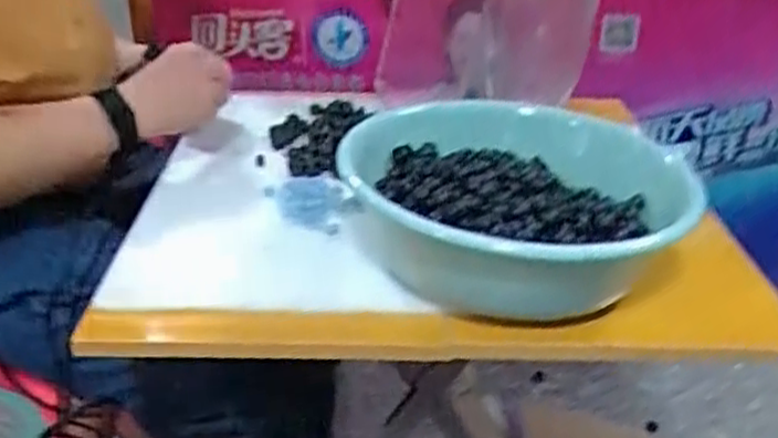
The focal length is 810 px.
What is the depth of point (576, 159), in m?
0.685
